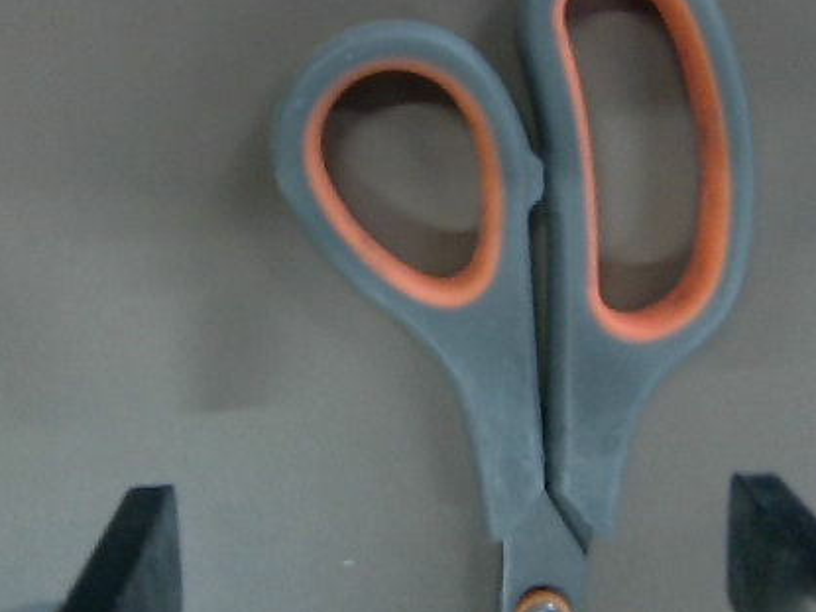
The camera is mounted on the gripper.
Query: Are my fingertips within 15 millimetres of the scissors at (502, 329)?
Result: Nope
